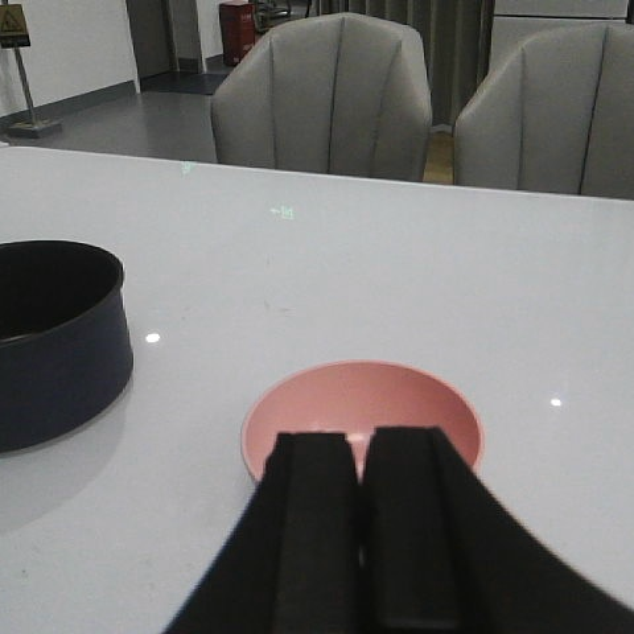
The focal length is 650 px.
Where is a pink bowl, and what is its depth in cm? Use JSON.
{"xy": [361, 402], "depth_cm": 43.0}
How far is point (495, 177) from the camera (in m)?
1.246
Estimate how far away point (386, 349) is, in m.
0.544
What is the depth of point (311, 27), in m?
1.393
